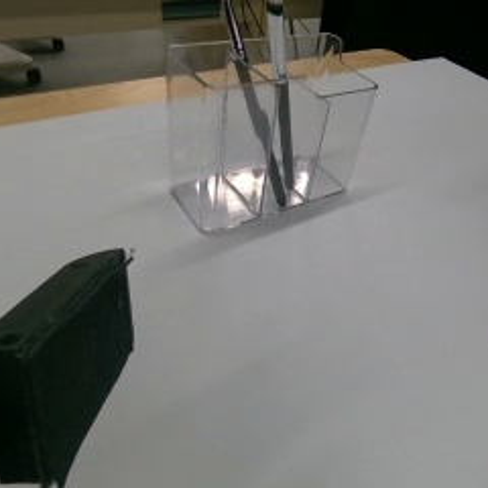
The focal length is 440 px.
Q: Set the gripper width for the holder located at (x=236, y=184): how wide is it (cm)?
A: About 13.2 centimeters.
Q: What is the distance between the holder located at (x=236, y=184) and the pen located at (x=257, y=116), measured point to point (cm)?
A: roughly 4.5 centimeters
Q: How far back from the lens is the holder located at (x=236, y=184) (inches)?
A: 10.8 inches or so.
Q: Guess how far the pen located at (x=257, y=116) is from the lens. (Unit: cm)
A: About 24.9 centimeters.
